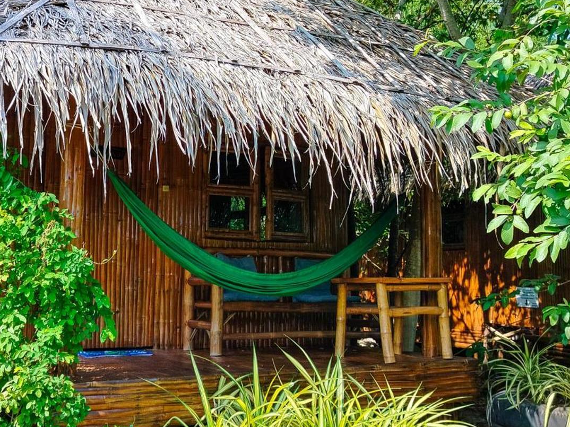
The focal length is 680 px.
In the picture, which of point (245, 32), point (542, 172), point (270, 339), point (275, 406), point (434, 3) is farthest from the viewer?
point (434, 3)

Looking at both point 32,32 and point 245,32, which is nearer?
point 32,32

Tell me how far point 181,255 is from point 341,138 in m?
1.11

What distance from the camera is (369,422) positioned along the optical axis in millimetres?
3173

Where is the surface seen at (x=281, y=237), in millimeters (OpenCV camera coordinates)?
(-40, 184, 5226)

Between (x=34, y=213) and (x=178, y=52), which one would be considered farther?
(x=178, y=52)

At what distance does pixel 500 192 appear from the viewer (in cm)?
286

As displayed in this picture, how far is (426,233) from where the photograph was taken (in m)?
4.98

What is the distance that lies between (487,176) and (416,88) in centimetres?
122

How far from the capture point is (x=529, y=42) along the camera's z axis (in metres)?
3.00

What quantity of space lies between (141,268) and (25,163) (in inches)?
41.5

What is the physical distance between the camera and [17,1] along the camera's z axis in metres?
3.64

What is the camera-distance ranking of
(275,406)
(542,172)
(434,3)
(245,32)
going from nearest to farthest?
1. (542,172)
2. (275,406)
3. (245,32)
4. (434,3)

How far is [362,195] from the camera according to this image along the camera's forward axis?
4287 millimetres

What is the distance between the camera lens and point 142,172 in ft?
15.1

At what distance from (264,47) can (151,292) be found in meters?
1.82

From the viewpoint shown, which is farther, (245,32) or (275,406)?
(245,32)

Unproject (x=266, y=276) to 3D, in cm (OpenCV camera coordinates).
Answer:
(-11, 35, 375)

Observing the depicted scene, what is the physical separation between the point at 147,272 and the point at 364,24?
2.62 m

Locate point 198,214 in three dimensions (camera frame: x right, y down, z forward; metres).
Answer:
(-0.63, 0.00, 4.83)

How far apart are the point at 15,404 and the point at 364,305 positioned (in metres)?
2.62

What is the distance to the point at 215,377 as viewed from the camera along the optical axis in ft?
12.0

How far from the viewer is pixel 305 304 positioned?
5069mm
